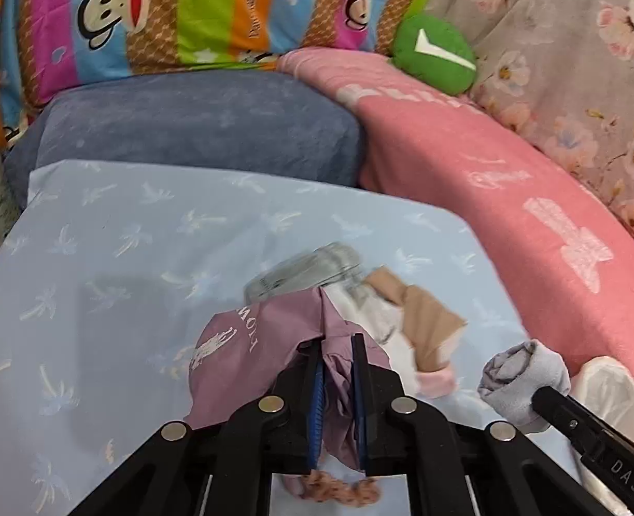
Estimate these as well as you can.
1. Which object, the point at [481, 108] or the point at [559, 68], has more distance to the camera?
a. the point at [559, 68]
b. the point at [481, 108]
b.
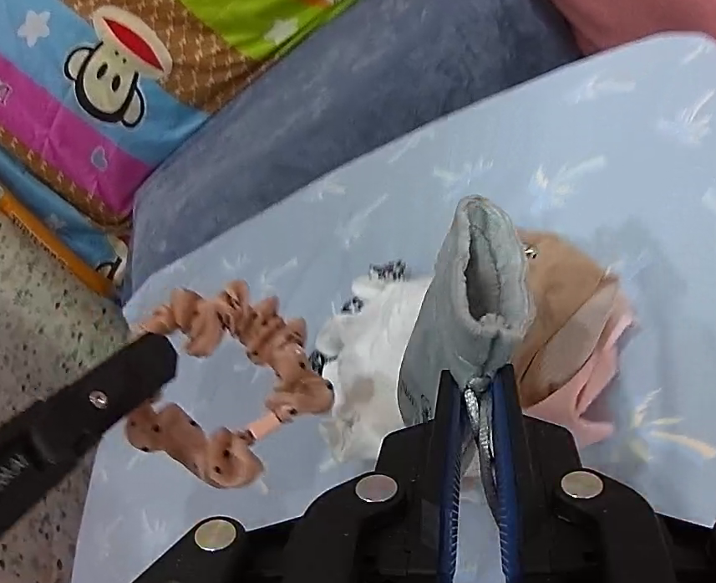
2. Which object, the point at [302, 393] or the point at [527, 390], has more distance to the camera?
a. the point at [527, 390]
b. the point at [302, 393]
a.
